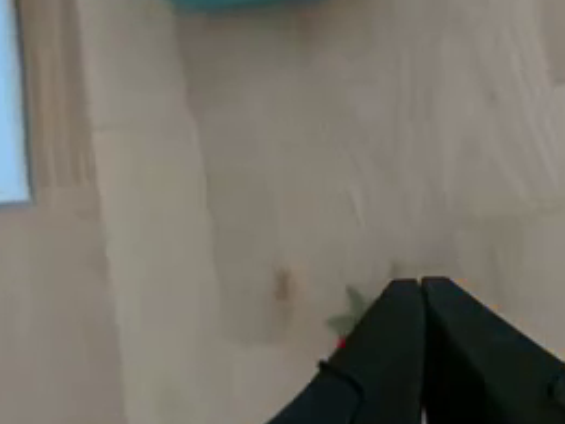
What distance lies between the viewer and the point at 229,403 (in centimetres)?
29.4

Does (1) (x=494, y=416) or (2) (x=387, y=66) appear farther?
(2) (x=387, y=66)

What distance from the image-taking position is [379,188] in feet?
0.912

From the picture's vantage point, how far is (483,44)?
0.876 ft

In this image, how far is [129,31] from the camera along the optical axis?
1.012ft

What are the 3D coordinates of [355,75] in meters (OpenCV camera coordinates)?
(0.030, -0.055, 0.281)

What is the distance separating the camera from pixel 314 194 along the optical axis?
11.23 inches

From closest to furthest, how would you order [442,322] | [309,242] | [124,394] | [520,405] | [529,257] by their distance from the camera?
[520,405], [442,322], [529,257], [309,242], [124,394]

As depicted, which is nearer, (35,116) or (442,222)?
(442,222)

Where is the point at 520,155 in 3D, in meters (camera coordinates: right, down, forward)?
(0.092, -0.022, 0.263)

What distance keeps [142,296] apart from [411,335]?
0.237 m

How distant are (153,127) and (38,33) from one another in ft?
0.230

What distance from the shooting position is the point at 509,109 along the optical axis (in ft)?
0.866

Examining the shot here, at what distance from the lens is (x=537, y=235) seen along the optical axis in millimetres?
260

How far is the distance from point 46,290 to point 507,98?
0.210 m

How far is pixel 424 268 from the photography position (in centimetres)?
27.2

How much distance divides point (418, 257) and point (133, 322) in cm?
12.3

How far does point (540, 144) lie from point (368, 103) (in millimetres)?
69

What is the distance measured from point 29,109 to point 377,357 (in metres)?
0.281

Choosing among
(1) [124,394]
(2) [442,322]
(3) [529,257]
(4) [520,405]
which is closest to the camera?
(4) [520,405]

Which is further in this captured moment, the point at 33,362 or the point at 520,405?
the point at 33,362

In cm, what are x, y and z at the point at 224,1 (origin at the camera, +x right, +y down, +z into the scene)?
(-2.1, -7.9, 26.6)

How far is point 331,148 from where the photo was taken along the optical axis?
283 millimetres
